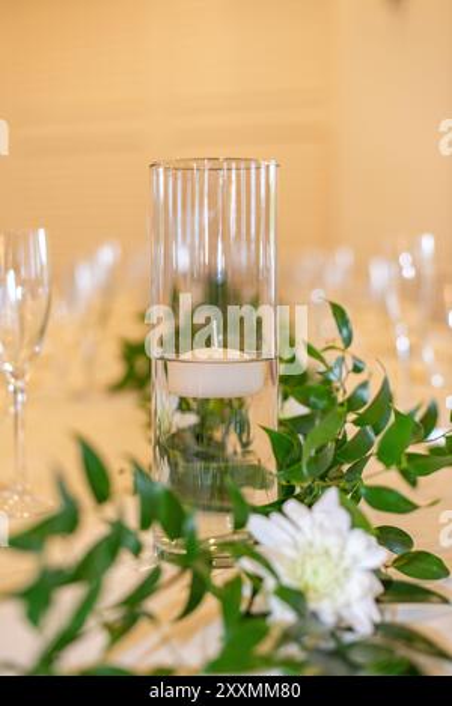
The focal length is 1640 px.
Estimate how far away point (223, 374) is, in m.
1.09
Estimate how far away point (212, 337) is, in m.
1.10
